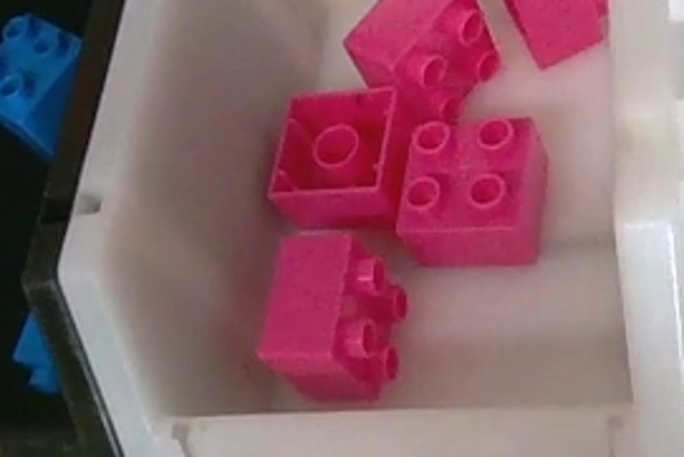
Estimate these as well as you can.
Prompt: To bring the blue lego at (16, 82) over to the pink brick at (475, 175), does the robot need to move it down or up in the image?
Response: down

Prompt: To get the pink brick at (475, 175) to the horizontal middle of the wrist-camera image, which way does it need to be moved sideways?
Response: left

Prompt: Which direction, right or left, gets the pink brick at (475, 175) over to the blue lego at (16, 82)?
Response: left

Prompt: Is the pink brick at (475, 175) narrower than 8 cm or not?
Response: yes

